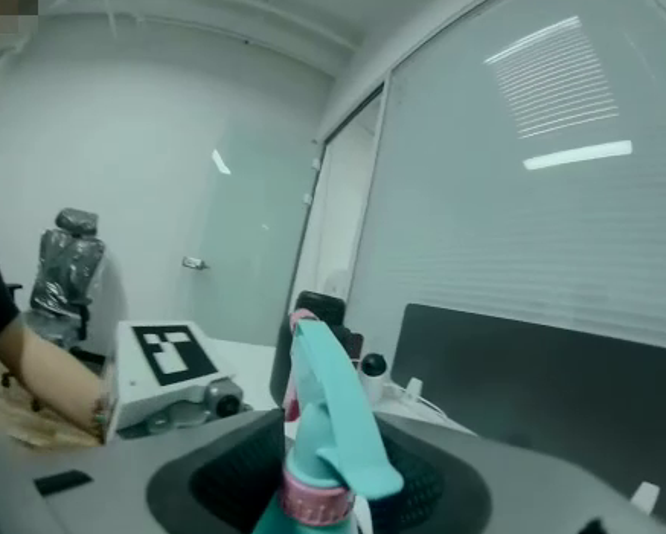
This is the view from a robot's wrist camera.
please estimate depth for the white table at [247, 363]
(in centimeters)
54.0
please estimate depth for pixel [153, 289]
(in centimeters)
149.3
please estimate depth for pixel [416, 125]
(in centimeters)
92.4
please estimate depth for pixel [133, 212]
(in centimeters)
142.5
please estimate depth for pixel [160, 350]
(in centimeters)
12.0
